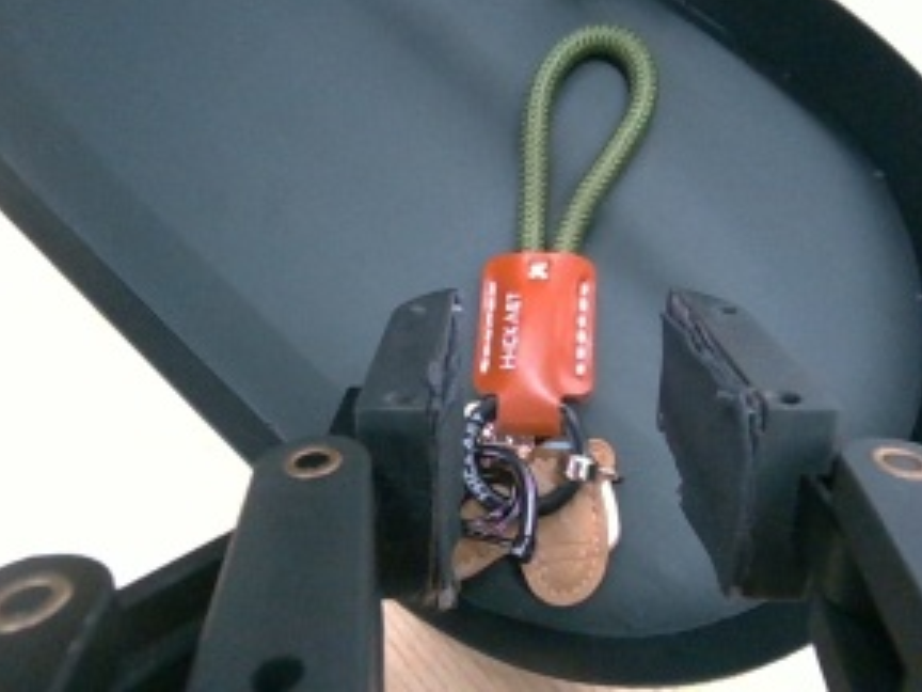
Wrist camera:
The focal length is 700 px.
Please report the distance between the lens and the keychain. Answer: 15 cm
Depth reading at the orange leather tag? Answer: 15 cm
From end to end, how long is the orange leather tag? Answer: 4 cm
Does a 1.2 cm opening suffice to grasp the orange leather tag across its width? Answer: nope
